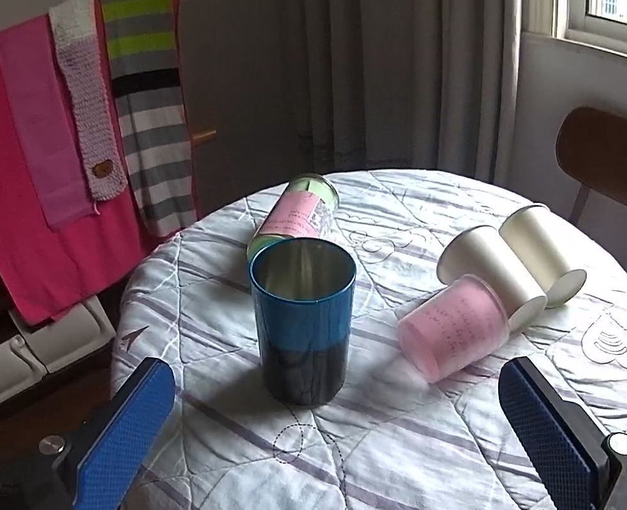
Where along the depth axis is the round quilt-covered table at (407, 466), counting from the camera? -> 0.224 m
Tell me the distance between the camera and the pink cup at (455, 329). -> 0.257 m
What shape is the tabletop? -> Round
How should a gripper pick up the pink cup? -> Grip it gently around its sides so that it doesn't get crushed.
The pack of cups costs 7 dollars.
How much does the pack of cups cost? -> The pack of cups costs 7 dollars.
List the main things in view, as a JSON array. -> ["metallic tumbler", "can", "pink cup", "two white cups", "table", "quilted cover", "curtain", "chair", "hanging cloths", "window"]
